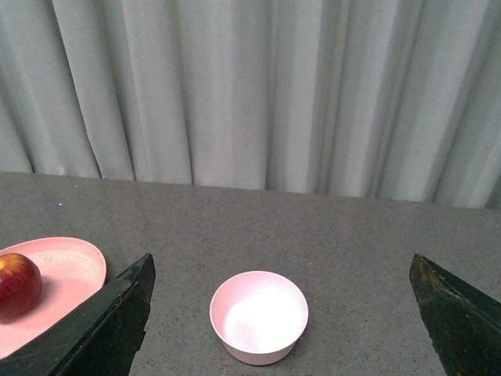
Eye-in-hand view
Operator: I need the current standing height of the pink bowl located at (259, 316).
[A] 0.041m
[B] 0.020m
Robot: [A]
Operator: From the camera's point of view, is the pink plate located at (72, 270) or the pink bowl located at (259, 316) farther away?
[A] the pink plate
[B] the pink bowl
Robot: [A]
